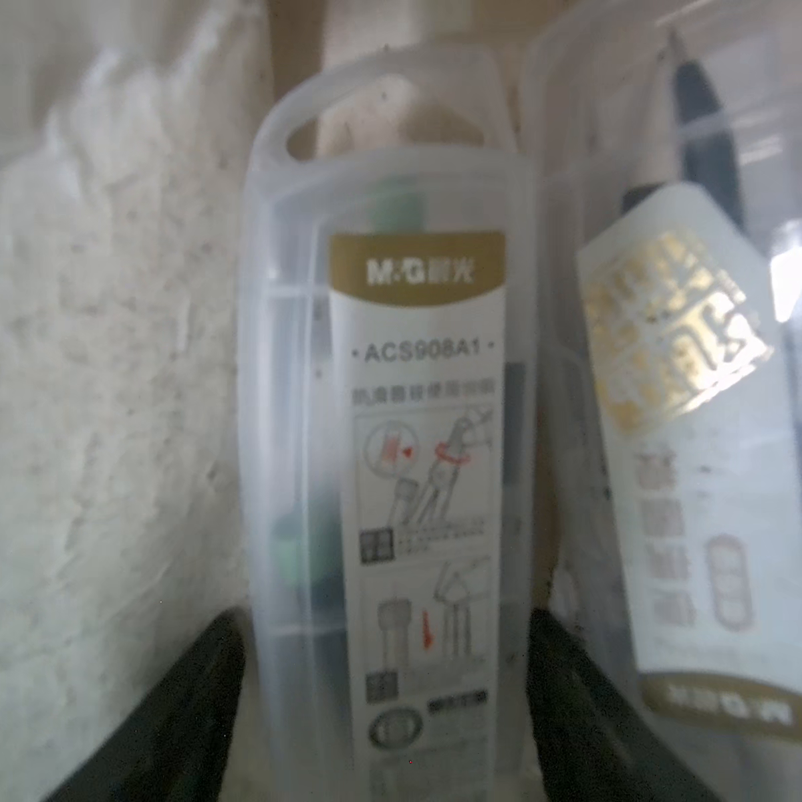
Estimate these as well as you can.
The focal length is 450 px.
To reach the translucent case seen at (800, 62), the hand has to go right.
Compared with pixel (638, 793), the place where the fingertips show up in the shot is higher.
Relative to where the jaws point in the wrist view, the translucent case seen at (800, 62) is 10 cm up.
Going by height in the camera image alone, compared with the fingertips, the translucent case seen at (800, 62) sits higher.
